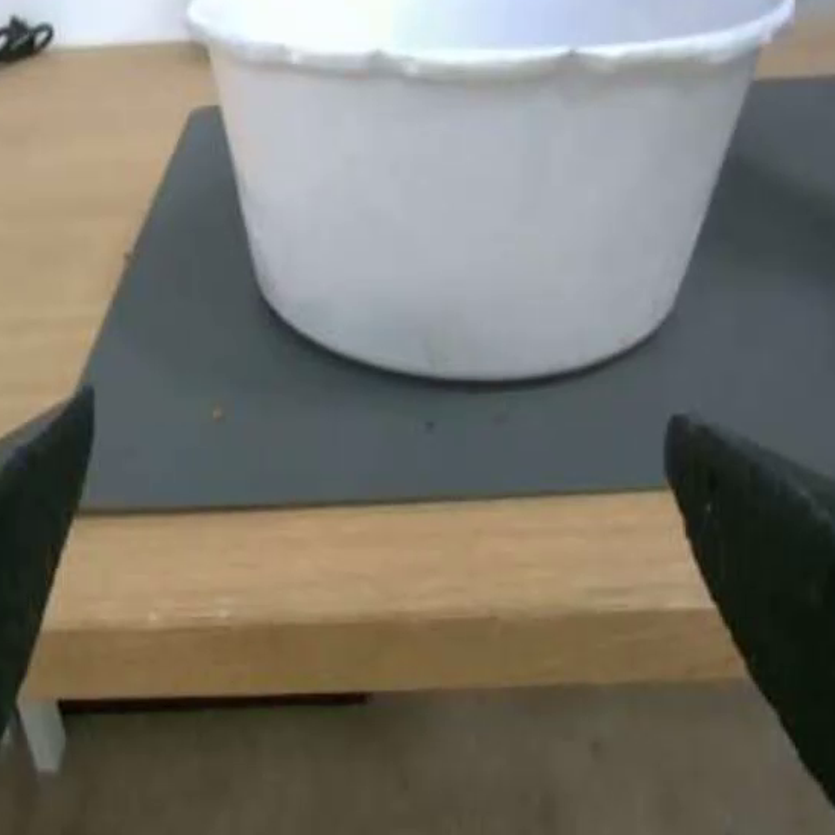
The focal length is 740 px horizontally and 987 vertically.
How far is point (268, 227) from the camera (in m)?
0.287
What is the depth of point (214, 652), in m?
0.216
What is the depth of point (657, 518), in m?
0.230
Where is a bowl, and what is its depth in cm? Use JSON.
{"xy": [488, 162], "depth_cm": 22.9}
